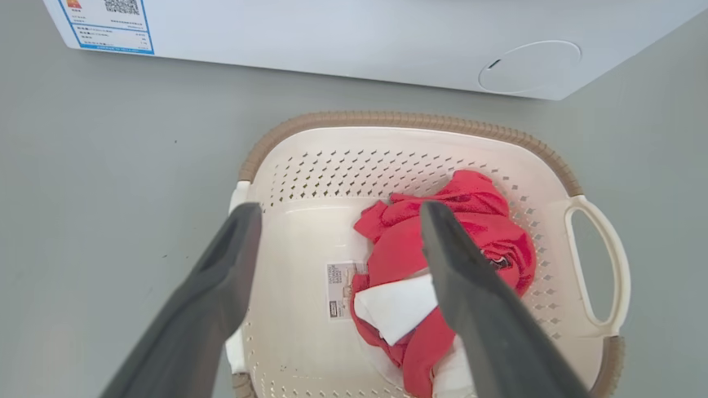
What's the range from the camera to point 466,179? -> 0.382 m from the camera.
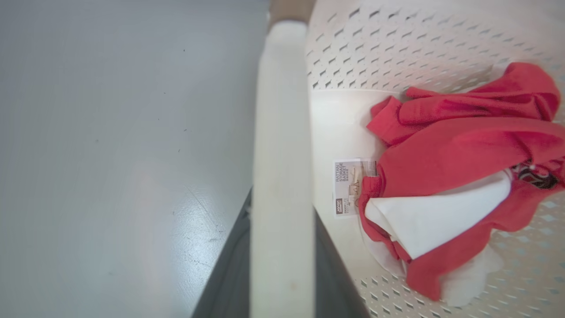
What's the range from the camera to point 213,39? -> 0.197 m from the camera.
